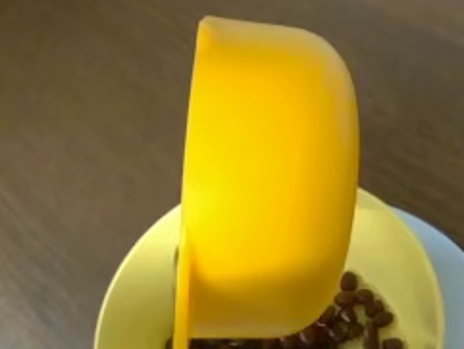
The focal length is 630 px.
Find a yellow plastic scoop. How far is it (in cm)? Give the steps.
Pixel: (270, 151)
Edge pixels: (181, 224), (348, 236)
Apparent size = √((348 - 181)² + (236 - 224)²) = 167 px
Actual size ≈ 3.0 cm
Distance = focal length × actual size / apparent size = 630 × 3.0 / 167 = 11.3 cm
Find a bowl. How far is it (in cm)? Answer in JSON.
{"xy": [386, 257], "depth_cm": 22.6}
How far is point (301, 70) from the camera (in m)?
0.11
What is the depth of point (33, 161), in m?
0.43
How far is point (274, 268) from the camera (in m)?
0.11
